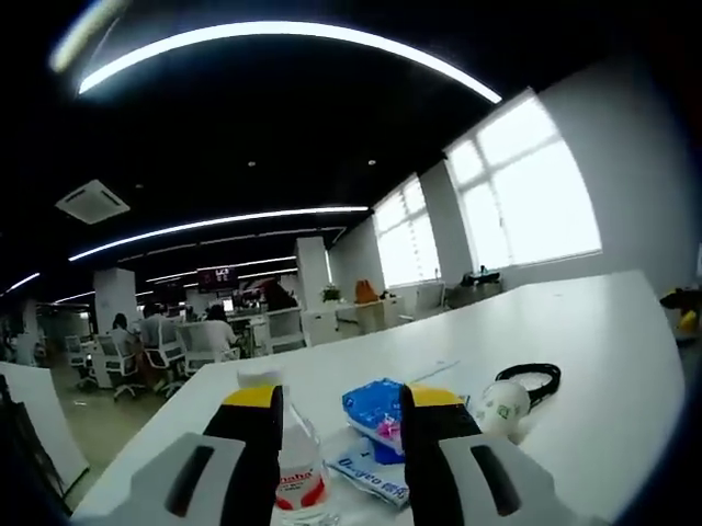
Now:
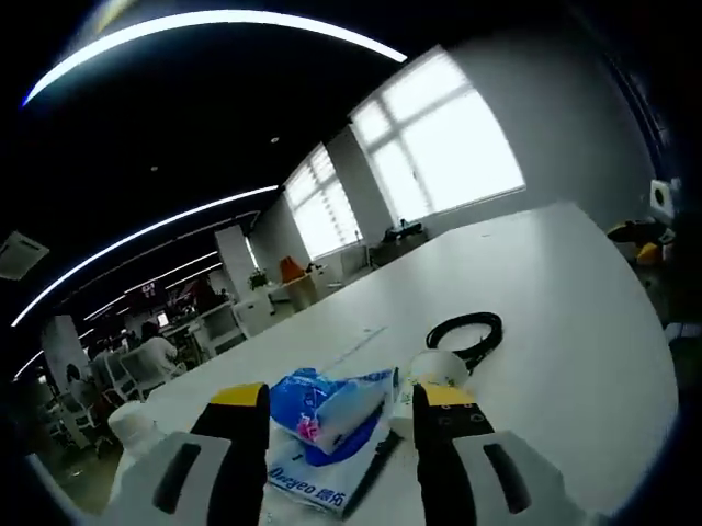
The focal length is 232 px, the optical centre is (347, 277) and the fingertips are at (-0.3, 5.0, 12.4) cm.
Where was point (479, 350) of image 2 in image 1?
[538, 394]
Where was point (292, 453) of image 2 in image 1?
[361, 449]
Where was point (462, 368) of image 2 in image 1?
[524, 406]
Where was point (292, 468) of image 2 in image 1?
[360, 462]
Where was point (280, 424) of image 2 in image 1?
[357, 422]
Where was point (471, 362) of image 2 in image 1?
[531, 402]
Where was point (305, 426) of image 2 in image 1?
[387, 426]
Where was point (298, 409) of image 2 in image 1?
[384, 410]
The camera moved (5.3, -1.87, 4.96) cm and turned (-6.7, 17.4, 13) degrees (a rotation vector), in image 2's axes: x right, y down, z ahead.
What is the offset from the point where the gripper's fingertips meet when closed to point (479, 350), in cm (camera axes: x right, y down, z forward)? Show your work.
Match in image 1: (538, 394)
Lens distortion: too large to triangulate
Depth by eye: about 27.9 cm
Right of the camera: about 18.7 cm
Down from the camera: about 10.3 cm
Offset = (right, down, depth) - fingertips = (18.7, 10.3, 27.9) - (-0.3, 5.0, 12.4) = (19.0, 5.3, 15.5) cm
Would closing now pinch that exact spot? no
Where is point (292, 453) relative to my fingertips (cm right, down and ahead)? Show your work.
Match in image 1: (361, 449)
Lens distortion: too large to triangulate
Depth by eye: about 20.7 cm
Right of the camera: about -6.4 cm
Down from the camera: about 20.5 cm
Offset = (right, down, depth) - fingertips = (-6.4, 20.5, 20.7) - (-0.3, 5.0, 12.4) = (-6.1, 15.5, 8.3) cm
Would closing now pinch that exact spot? no
